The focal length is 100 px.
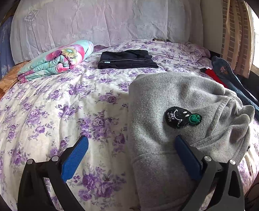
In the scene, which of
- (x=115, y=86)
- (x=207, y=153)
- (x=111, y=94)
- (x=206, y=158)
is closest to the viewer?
(x=206, y=158)

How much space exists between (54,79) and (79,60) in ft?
0.564

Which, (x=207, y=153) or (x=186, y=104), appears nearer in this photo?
(x=207, y=153)

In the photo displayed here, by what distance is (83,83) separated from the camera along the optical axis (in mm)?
303

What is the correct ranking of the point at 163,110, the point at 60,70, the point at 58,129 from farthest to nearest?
1. the point at 60,70
2. the point at 58,129
3. the point at 163,110

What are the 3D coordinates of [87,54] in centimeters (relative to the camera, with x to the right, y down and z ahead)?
(-26.6, -32.3, 55.9)

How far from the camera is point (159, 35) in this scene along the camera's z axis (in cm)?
66.3

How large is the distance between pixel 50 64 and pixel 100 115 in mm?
423

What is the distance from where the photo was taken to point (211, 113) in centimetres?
10.6

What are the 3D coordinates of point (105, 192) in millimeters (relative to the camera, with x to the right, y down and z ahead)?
(-28, 99, 86)

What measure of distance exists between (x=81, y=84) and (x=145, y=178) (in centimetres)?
30.2

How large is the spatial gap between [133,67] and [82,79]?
0.735 ft

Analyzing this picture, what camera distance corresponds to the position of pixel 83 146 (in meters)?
0.096

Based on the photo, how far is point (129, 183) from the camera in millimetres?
96

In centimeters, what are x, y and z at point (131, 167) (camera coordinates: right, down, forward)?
(0.2, 7.7, 11.4)

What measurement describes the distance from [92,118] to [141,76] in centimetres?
12.1

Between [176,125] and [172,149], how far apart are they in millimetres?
29

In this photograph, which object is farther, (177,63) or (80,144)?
(177,63)

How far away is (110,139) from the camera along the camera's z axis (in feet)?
0.488

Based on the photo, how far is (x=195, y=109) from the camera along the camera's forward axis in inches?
4.85

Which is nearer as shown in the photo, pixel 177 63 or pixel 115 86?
pixel 115 86

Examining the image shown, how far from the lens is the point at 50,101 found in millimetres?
203

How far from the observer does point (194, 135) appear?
0.098 meters
